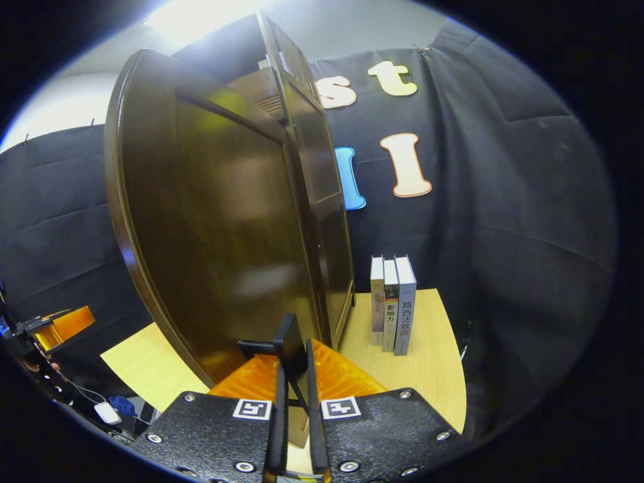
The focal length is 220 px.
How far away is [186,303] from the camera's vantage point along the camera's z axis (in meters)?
0.080

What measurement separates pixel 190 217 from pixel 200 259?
2.5cm

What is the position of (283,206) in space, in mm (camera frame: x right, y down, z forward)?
(-43, -44, 234)

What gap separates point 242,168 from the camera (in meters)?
0.150

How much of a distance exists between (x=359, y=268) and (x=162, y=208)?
90.8cm

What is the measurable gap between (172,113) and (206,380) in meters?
0.165

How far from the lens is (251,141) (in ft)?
0.547

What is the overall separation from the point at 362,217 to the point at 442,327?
572 millimetres

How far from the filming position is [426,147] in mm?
746

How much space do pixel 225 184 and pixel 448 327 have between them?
0.655 metres

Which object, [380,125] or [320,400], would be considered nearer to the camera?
[320,400]

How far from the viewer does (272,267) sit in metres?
0.190

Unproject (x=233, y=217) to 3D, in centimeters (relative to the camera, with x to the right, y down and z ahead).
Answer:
(-5.9, -1.9, 13.4)

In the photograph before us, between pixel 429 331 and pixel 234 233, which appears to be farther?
pixel 429 331

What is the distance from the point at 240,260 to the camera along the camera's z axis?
13.7 cm

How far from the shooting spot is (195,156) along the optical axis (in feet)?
0.310

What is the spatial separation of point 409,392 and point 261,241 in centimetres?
15.9

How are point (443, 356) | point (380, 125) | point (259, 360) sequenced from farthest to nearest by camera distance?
1. point (380, 125)
2. point (443, 356)
3. point (259, 360)

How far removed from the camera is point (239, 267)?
0.439ft

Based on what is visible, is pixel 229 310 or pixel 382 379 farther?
pixel 382 379

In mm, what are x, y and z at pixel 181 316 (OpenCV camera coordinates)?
(-61, 38, 74)

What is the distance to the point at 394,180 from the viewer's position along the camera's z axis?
2.667 feet

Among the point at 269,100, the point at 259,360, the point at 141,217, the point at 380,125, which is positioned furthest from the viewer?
the point at 380,125
